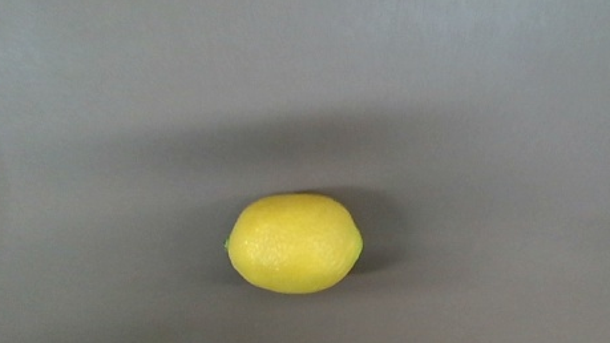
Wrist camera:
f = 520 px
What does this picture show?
A single yellow lemon, or a lookalike, rests on a plain grey surface with soft shadows around it.
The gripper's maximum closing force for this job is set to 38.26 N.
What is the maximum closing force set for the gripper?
38.26 N
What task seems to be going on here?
No action is visible, though the robot may be about to pick up the item on the surface.
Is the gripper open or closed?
Can't tell; no gripper is visible.
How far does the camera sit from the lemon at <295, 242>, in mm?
Its depth is about 311 millimetres.
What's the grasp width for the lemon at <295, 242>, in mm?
89 millimetres, roughly.
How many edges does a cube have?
A cube has twelve edges.
